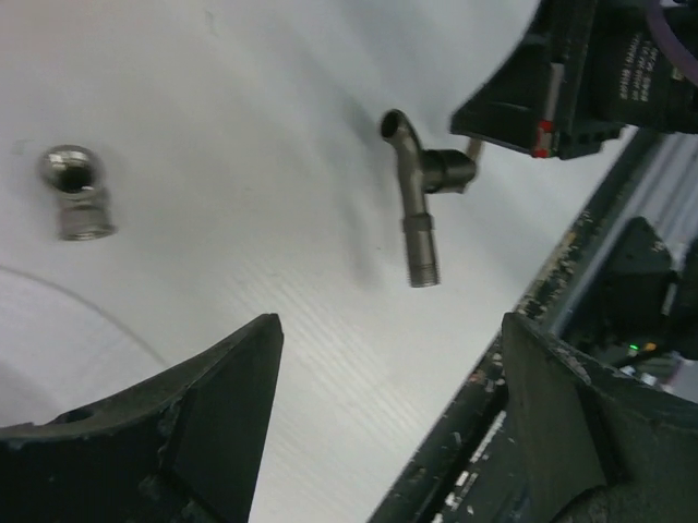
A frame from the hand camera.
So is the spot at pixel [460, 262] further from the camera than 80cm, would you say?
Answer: No
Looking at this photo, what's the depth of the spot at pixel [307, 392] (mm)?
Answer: 311
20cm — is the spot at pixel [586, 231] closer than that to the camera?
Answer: No
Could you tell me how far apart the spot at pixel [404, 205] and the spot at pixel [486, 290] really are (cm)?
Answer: 13.2
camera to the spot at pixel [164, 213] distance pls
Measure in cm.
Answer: 29.2
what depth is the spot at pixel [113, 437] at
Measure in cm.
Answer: 6.5
